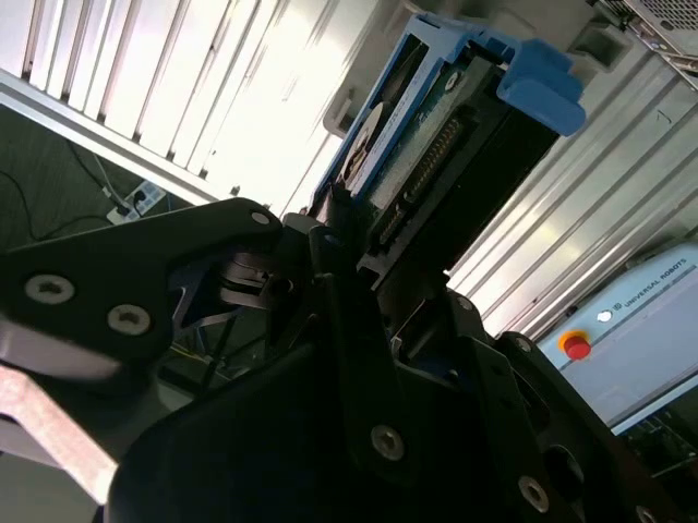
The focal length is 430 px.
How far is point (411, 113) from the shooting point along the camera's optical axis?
143 mm

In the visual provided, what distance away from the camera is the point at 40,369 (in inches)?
2.50

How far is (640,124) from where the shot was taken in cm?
44.3

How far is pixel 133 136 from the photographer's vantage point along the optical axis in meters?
0.478

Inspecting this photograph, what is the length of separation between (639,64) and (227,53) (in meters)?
0.403

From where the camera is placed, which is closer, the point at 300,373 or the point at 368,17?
the point at 300,373

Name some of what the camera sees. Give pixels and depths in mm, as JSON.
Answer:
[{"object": "disk", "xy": [436, 142], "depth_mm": 113}]

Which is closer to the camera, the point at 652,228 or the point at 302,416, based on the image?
the point at 302,416

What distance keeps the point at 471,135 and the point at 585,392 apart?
626 millimetres

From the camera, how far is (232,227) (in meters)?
0.102

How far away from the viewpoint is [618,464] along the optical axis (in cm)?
8.8

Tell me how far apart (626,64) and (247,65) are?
1.221ft

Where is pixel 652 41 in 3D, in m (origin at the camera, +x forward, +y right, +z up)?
(0.376, 0.269, 0.192)

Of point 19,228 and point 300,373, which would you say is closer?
point 300,373

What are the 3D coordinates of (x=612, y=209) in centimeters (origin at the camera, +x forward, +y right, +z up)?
(49.4, 30.5, 5.7)

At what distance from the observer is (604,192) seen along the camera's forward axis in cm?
48.3

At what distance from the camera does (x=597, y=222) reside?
1.650 ft

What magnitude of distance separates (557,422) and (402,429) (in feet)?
0.167
